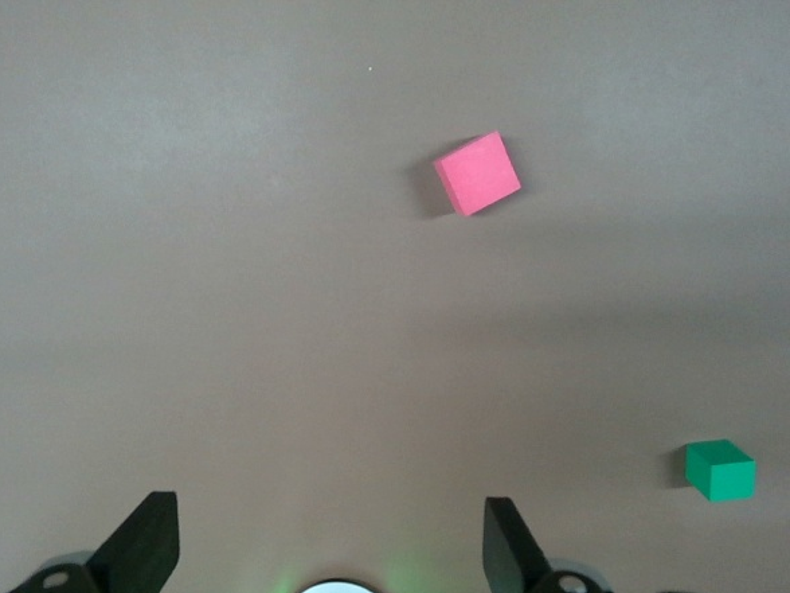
> What three-part shift, in the hand's frame, reaches the red cube near <478, 172>? Tell me briefly.
4.7 inches to the right, 7.1 inches up and 13.7 inches forward, gripper frame.
